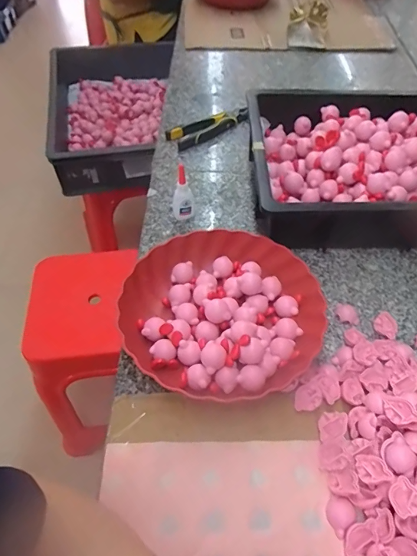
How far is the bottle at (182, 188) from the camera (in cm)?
57.4
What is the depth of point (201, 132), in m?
0.73
